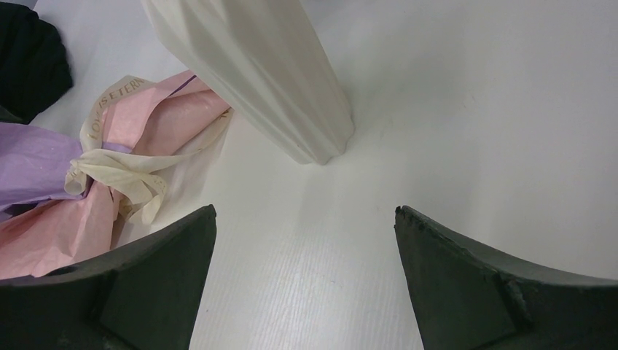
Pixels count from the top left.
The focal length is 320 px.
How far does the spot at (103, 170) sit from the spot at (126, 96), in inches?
3.4
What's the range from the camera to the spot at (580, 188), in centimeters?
24.4
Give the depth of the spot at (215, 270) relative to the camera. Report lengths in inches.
13.1
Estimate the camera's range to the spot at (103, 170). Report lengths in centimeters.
30.0
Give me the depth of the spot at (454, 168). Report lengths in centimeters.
28.0
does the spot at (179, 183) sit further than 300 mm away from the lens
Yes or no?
Yes
